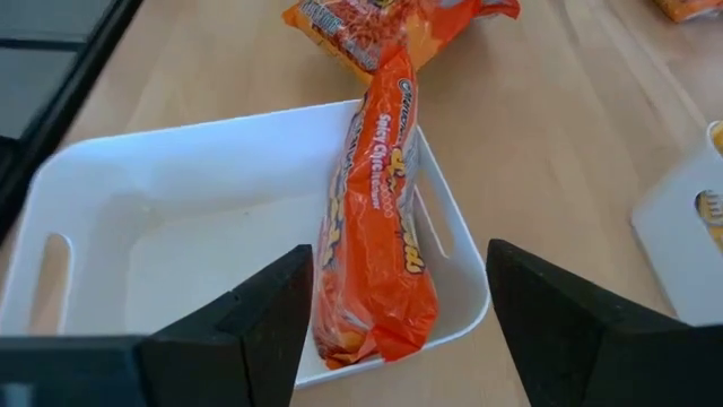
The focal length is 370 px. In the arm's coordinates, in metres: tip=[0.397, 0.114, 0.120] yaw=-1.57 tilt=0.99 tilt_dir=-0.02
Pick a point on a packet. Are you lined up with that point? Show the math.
Packet: pixel (375, 311)
Going straight down, the gripper lands at: (390, 296)
Gap right in the picture ≈ -0.005 m
Gap up in the picture ≈ -0.005 m
Picture right, in the arm's axes = (cos(yaw), sin(yaw)) = (cos(-1.57), sin(-1.57)) = (0.001, -1.000)
Picture up, in the arm's axes = (-sin(yaw), cos(yaw)) = (1.000, 0.001)
Move = gap right × picture right + gap up × picture up = -0.005 × (0.001, -1.000) + (-0.005) × (1.000, 0.001) = (-0.005, 0.005) m
New position = tip + move = (0.397, 0.114) + (-0.005, 0.005) = (0.392, 0.119) m
Length of the move = √((-0.005)² + 0.005²) = 0.007 m
Lined up (within 0.02 m)? 0.007 < 0.02, so yes
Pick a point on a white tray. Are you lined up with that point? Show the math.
White tray: pixel (176, 205)
Going straight down, the gripper lands at: (390, 296)
Gap right in the picture ≈ -0.134 m
Gap up in the picture ≈ 0.095 m
Picture right, in the arm's axes = (cos(yaw), sin(yaw)) = (cos(-1.57), sin(-1.57)) = (0.001, -1.000)
Picture up, in the arm's axes = (-sin(yaw), cos(yaw)) = (1.000, 0.001)
Move = gap right × picture right + gap up × picture up = -0.134 × (0.001, -1.000) + 0.095 × (1.000, 0.001) = (0.095, 0.134) m
New position = tip + move = (0.397, 0.114) + (0.095, 0.134) = (0.492, 0.248) m
Length of the move = √(0.095² + 0.134²) = 0.164 m
Lined up (within 0.02 m)? 0.164 ≥ 0.02, so no
